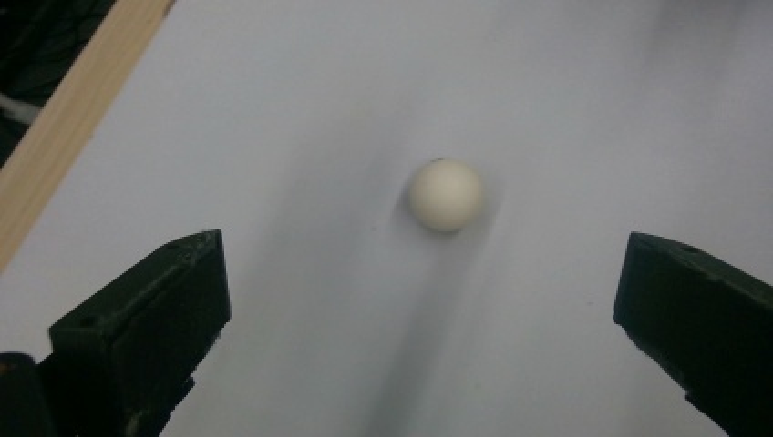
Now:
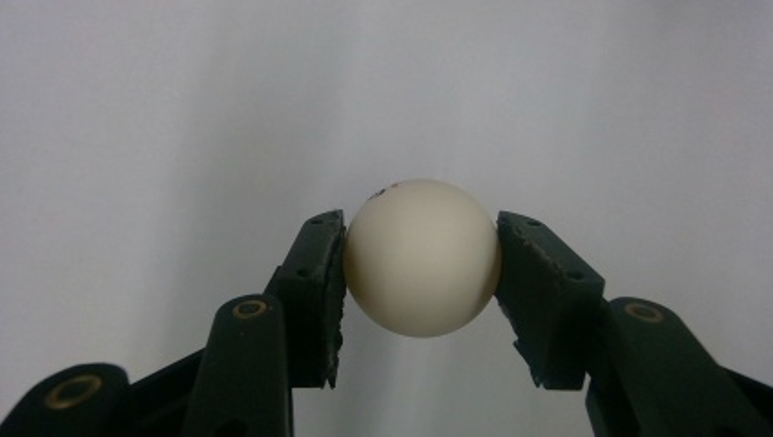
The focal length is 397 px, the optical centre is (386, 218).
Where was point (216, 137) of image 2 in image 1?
[326, 121]
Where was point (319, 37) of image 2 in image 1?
[409, 70]
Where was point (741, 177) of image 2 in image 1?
[703, 198]
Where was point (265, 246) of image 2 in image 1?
[342, 195]
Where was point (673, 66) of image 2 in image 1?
[657, 116]
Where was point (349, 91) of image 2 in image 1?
[421, 105]
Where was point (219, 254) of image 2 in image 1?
[310, 195]
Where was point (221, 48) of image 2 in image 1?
[343, 69]
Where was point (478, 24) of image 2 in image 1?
[518, 74]
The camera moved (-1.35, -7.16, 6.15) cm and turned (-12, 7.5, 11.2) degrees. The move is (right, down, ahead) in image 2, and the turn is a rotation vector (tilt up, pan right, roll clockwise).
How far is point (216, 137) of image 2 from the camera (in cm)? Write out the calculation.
Same point in image 1: (326, 121)
Lens distortion: small
Corrected for the turn = (326, 121) rotated by (12, -7.5, -11.2) degrees = (236, 43)
Disparity in y = 43 - 137 = -94 px
Pixels from centre = 43 - 218 = -175 px
Depth = (focal length * move down - pixels from centre * move ahead) / disparity = (397 * (-7.16) - (-175) * 6.15) / (-94) = (-2842.52 - (-1076.25)) / (-94) = -1766.27 / (-94) = 18.8 cm
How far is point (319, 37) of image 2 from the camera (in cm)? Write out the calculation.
Same point in image 1: (409, 70)
Lens distortion: small
Corrected for the turn = (409, 70) rotated by (12, -7.5, -11.2) degrees = (315, -32)
Disparity in y = -32 - 37 = -69 px
Pixels from centre = -32 - 218 = -250 px
Depth = (focal length * move down - pixels from centre * move ahead) / disparity = (397 * (-7.16) - (-250) * 6.15) / (-69) = (-2842.52 - (-1537.5)) / (-69) = -1305.02 / (-69) = 18.9 cm
